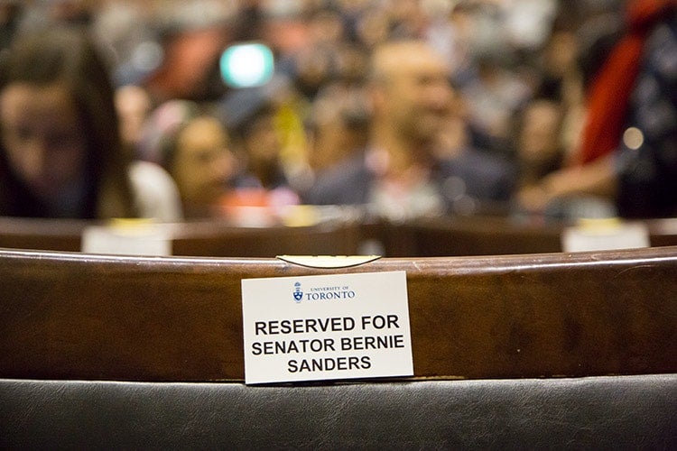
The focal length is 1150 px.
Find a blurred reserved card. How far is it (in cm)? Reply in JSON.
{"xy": [127, 238], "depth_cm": 163.7}
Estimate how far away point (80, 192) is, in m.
2.171
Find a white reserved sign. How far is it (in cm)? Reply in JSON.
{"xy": [327, 327], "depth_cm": 113.6}
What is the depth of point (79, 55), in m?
2.114
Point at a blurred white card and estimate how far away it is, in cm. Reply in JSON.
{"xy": [605, 235], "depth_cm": 156.1}
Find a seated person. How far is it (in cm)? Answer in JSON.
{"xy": [401, 142], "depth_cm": 280.8}
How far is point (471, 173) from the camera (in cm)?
279.3
